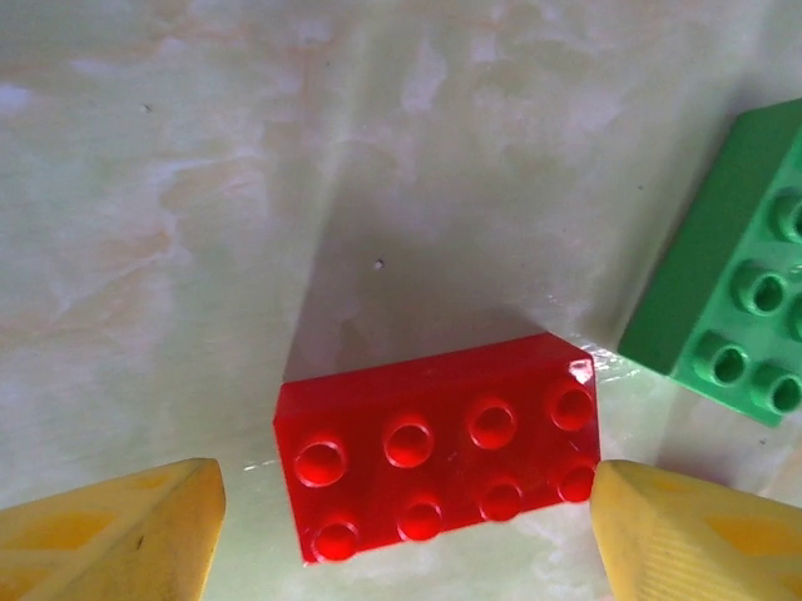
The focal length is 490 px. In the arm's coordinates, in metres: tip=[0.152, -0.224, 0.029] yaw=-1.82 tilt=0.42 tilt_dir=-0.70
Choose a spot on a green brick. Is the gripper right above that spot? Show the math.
Green brick: pixel (732, 277)
Going straight down, the gripper lands at: (406, 453)
Error right in the image ≈ 0.068 m
Error up in the image ≈ 0.034 m
Image right, in the arm's axes = (cos(yaw), sin(yaw)) = (cos(-1.82), sin(-1.82)) = (-0.247, -0.969)
Image up, in the arm's axes = (-sin(yaw), cos(yaw)) = (0.969, -0.247)
Move = error right * image right + error up * image up = 0.068 * (-0.247, -0.969) + 0.034 * (0.969, -0.247) = (0.016, -0.074) m
Target = tip + move = (0.152, -0.224) + (0.016, -0.074) = (0.168, -0.298) m
Length of the move = sqrt(0.016^2 + (-0.074)^2) = 0.076 m
Lined up (within 0.02 m)? 0.076 >= 0.02, so no
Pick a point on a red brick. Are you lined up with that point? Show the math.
Red brick: pixel (439, 438)
Going straight down, the gripper lands at: (406, 453)
Error right in the image ≈ 0.006 m
Error up in the image ≈ 0.004 m
Image right, in the arm's axes = (cos(yaw), sin(yaw)) = (cos(-1.82), sin(-1.82)) = (-0.247, -0.969)
Image up, in the arm's axes = (-sin(yaw), cos(yaw)) = (0.969, -0.247)
Move = error right * image right + error up * image up = 0.006 * (-0.247, -0.969) + 0.004 * (0.969, -0.247) = (0.002, -0.007) m
Target = tip + move = (0.152, -0.224) + (0.002, -0.007) = (0.154, -0.231) m
Length of the move = sqrt(0.002^2 + (-0.007)^2) = 0.007 m
Lined up (within 0.02 m)? 0.007 < 0.02, so yes
